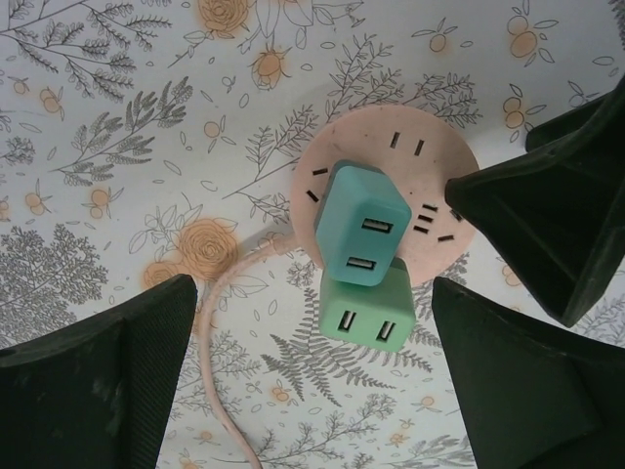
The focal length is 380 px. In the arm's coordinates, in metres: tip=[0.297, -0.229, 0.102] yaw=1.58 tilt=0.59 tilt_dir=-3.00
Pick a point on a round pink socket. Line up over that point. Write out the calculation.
Round pink socket: at (391, 157)
Going straight down, the gripper lands at: (317, 262)
Offset right in the image ≈ 0.034 m
Offset up in the image ≈ 0.043 m
Image right, in the arm's axes = (cos(yaw), sin(yaw)) = (cos(1.58), sin(1.58)) = (-0.009, 1.000)
Image up, in the arm's axes = (-sin(yaw), cos(yaw)) = (-1.000, -0.009)
Move = offset right × image right + offset up × image up = 0.034 × (-0.009, 1.000) + 0.043 × (-1.000, -0.009) = (-0.043, 0.034) m
Target = tip + move = (0.297, -0.229) + (-0.043, 0.034) = (0.254, -0.195) m
Length of the move = √((-0.043)² + 0.034²) = 0.055 m
Lined up before the move (within 0.02 m)? 0.055 ≥ 0.02, so no
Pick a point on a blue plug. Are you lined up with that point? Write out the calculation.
Blue plug: at (363, 223)
Going straight down, the gripper lands at: (317, 262)
Offset right in the image ≈ 0.019 m
Offset up in the image ≈ 0.022 m
Image right, in the arm's axes = (cos(yaw), sin(yaw)) = (cos(1.58), sin(1.58)) = (-0.009, 1.000)
Image up, in the arm's axes = (-sin(yaw), cos(yaw)) = (-1.000, -0.009)
Move = offset right × image right + offset up × image up = 0.019 × (-0.009, 1.000) + 0.022 × (-1.000, -0.009) = (-0.022, 0.019) m
Target = tip + move = (0.297, -0.229) + (-0.022, 0.019) = (0.275, -0.210) m
Length of the move = √((-0.022)² + 0.019²) = 0.029 m
Lined up (within 0.02 m)? 0.029 ≥ 0.02, so no
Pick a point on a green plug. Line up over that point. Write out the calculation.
Green plug: at (368, 315)
Going straight down, the gripper lands at: (317, 262)
Offset right in the image ≈ 0.023 m
Offset up in the image ≈ -0.019 m
Image right, in the arm's axes = (cos(yaw), sin(yaw)) = (cos(1.58), sin(1.58)) = (-0.009, 1.000)
Image up, in the arm's axes = (-sin(yaw), cos(yaw)) = (-1.000, -0.009)
Move = offset right × image right + offset up × image up = 0.023 × (-0.009, 1.000) + (-0.019) × (-1.000, -0.009) = (0.019, 0.023) m
Target = tip + move = (0.297, -0.229) + (0.019, 0.023) = (0.316, -0.206) m
Length of the move = √(0.019² + 0.023²) = 0.030 m
Lined up before the move (within 0.02 m)? 0.030 ≥ 0.02, so no
